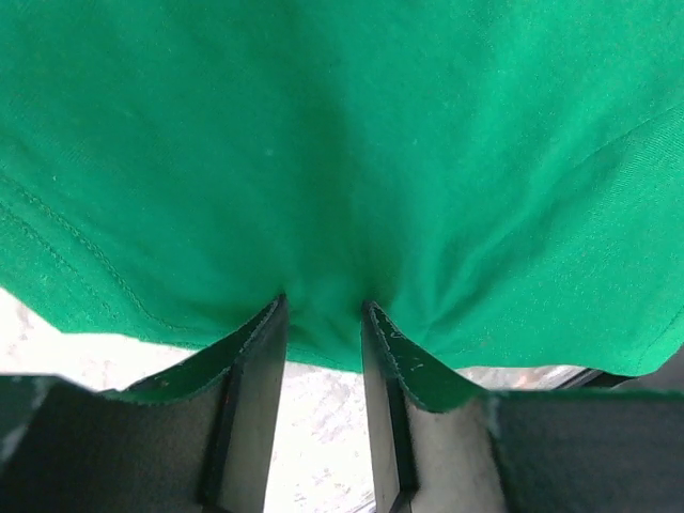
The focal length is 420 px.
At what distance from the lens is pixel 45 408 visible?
3.4 centimetres

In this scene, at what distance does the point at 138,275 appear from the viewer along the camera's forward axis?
0.130m

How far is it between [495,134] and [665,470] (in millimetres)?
124

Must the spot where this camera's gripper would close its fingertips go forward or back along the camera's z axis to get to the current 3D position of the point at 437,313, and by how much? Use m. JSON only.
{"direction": "forward", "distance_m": 0.023}

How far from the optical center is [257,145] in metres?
0.118

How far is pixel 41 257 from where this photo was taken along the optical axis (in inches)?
4.67

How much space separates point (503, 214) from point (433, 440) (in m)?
0.124

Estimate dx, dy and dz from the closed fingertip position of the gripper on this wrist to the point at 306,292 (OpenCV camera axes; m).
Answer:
(-0.006, -0.006, 0.002)

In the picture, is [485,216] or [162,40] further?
[485,216]

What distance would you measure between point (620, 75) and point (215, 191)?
0.441 feet

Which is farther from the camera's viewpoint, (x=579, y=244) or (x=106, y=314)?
(x=579, y=244)

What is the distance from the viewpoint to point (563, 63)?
129 millimetres

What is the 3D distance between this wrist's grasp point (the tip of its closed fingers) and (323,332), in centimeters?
1.8

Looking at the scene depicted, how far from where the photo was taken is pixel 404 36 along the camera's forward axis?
0.371ft

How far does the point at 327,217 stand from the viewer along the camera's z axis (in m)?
0.137

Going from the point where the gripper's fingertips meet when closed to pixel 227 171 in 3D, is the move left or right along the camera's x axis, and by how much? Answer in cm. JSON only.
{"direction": "left", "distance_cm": 2.7}

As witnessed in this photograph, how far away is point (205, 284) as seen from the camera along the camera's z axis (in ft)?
0.450

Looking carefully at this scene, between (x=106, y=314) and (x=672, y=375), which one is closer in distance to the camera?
(x=106, y=314)

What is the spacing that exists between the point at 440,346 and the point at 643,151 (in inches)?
4.26

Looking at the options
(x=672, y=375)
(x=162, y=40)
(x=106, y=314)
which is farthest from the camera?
(x=672, y=375)

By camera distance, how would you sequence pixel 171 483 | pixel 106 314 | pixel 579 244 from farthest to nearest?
pixel 579 244 > pixel 106 314 > pixel 171 483

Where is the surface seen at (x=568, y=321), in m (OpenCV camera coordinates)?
(0.110, 0.030, 0.201)

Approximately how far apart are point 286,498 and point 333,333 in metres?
0.149

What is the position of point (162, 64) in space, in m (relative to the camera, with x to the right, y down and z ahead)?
(-0.044, -0.048, 0.102)

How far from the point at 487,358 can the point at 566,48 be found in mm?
133

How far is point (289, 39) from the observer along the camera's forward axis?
105mm

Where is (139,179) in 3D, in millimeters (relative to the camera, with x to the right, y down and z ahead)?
(-56, -22, 115)
